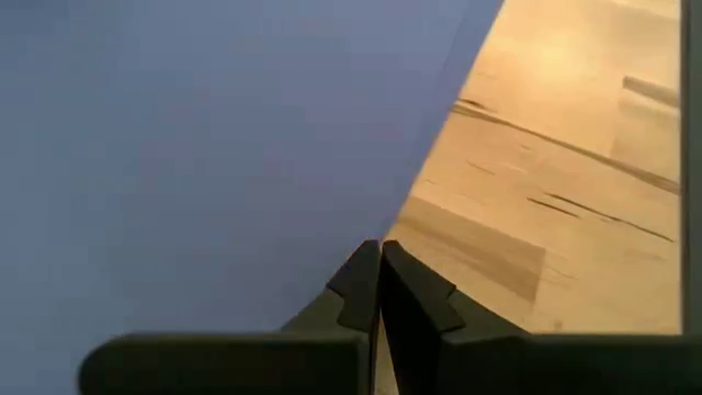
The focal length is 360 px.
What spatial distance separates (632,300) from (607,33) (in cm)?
11.6

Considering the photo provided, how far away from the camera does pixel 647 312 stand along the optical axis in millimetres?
108

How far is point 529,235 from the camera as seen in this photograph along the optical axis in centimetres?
11.7

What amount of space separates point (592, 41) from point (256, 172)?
0.152m

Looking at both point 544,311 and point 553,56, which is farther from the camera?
point 553,56

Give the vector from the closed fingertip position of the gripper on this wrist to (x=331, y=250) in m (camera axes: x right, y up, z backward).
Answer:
(-0.017, 0.002, -0.005)

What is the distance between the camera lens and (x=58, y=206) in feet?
0.379

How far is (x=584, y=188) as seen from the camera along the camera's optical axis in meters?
0.124

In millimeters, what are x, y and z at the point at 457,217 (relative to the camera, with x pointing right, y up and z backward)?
(35, -6, -119)

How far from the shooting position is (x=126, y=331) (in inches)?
4.00

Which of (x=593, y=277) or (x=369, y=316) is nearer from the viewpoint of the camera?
(x=369, y=316)

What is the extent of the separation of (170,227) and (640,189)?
0.529 feet

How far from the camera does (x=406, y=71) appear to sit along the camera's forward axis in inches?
5.54

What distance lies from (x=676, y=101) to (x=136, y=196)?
205 millimetres

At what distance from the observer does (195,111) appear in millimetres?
132

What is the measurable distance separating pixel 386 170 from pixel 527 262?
0.179 ft

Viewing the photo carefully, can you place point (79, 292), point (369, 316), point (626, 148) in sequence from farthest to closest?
point (626, 148) > point (79, 292) > point (369, 316)

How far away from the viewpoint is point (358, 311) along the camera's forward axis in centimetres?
6.2

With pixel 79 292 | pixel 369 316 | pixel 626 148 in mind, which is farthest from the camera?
pixel 626 148

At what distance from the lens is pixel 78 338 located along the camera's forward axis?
0.100 m

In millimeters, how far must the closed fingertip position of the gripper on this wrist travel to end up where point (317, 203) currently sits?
30

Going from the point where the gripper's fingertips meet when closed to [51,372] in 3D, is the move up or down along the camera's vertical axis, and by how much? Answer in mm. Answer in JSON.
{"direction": "down", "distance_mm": 29}

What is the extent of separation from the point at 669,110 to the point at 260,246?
16.3 centimetres

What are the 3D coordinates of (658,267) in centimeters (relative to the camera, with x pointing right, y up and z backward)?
(9.9, -2.2, -11.3)

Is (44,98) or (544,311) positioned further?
(44,98)

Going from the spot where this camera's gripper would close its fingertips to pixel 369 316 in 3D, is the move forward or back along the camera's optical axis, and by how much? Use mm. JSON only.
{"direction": "back", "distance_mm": 48}

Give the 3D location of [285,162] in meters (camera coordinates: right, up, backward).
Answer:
(-0.023, 0.013, -0.124)
